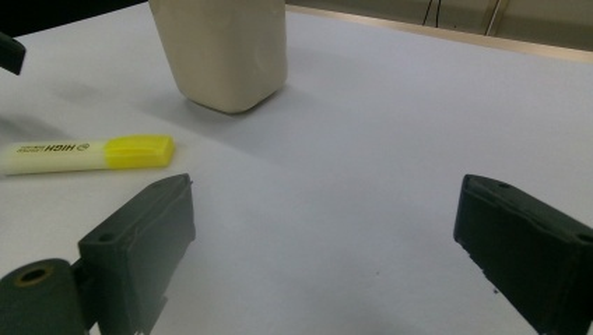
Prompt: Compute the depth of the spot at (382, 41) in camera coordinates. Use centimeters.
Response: 35.7 cm

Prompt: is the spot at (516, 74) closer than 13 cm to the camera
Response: no

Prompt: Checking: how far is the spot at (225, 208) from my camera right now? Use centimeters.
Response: 17.7 cm

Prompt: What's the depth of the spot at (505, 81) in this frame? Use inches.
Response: 10.9 in

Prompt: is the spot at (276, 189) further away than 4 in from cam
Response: yes

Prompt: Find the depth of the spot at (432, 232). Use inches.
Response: 6.2 in

